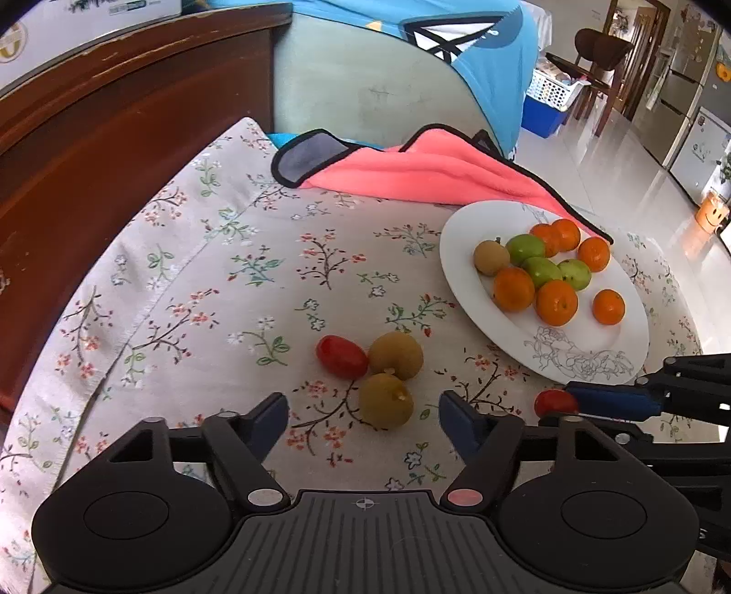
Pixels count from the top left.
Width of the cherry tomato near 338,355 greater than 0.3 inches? Yes
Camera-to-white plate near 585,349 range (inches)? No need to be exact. 9
